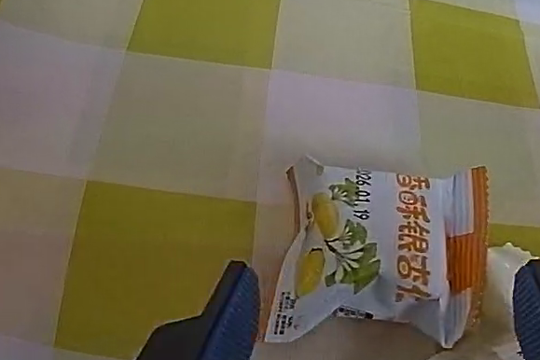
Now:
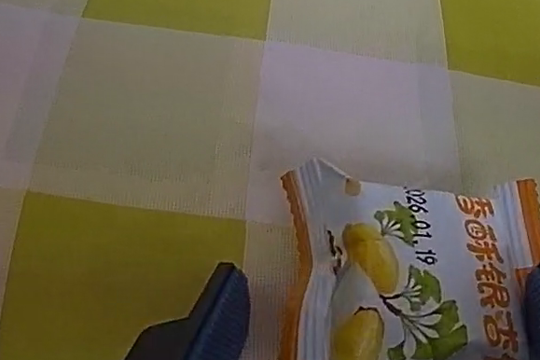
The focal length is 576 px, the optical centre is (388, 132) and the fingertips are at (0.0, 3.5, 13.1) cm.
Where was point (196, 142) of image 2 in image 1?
[218, 145]
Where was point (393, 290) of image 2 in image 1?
[333, 236]
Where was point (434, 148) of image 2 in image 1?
[401, 150]
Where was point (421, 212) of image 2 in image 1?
[364, 184]
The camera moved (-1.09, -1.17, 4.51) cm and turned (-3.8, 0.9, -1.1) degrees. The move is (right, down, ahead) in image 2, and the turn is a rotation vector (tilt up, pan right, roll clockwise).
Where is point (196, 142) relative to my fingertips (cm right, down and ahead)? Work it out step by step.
Same point in image 1: (218, 145)
Lens distortion: small
Without the rotation = (218, 145) rotated by (3.8, -0.9, 1.1) degrees = (208, 103)
Shift in y = 103 − 142 = -39 px
Pixels from centre = 103 − 132 = -29 px
Depth = (focal length × move down − pixels from centre × move ahead) ÷ shift = (576 × (-1.17) − (-29) × 4.51) ÷ (-39) = (-673.92 − (-130.79)) ÷ (-39) = -543.13 ÷ (-39) = 13.9 cm
Right of the camera ≈ -4.8 cm
Down from the camera ≈ 0.2 cm
From the fingertips = (right, down, depth) − fingertips = (-4.8, 0.2, 13.9) − (0.0, 3.5, 13.1) = (-4.8, -3.3, 0.8) cm
Between the fingers? no
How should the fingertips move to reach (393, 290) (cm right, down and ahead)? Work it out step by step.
Same point in image 1: (333, 236)
Lens distortion: small
Without the rotation = (333, 236) rotated by (3.8, -0.9, 1.1) degrees = (323, 196)
Shift in y = 196 − 290 = -94 px
Pixels from centre = 196 − 132 = 64 px
Depth = (focal length × move down − pixels from centre × move ahead) ÷ shift = (576 × (-1.17) − 64 × 4.51) ÷ (-94) = (-673.92 − 288.64) ÷ (-94) = -962.56 ÷ (-94) = 10.2 cm
Right of the camera = (x − centre x) × depth ÷ focal length = (393 − 388) × 10.2 ÷ 576 = 0.1 cm
Down from the camera = (y − centre y) × depth ÷ focal length = (290 − 132) × 10.2 ÷ 576 = 2.8 cm
From the fingertips = (right, down, depth) − fingertips = (0.1, 2.8, 10.2) − (0.0, 3.5, 13.1) = (0.1, -0.7, -2.9) cm
Between the fingers? maybe
